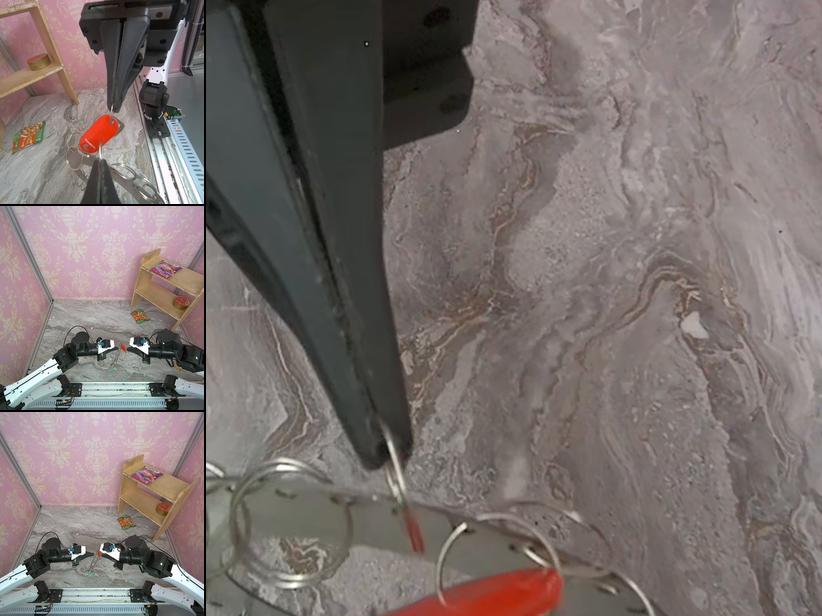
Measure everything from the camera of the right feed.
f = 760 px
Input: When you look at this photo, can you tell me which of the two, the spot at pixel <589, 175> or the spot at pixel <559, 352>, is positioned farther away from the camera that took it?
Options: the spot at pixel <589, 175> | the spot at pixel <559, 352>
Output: the spot at pixel <589, 175>
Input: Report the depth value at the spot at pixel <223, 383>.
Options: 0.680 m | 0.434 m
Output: 0.434 m
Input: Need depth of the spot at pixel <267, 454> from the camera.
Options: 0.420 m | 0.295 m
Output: 0.420 m
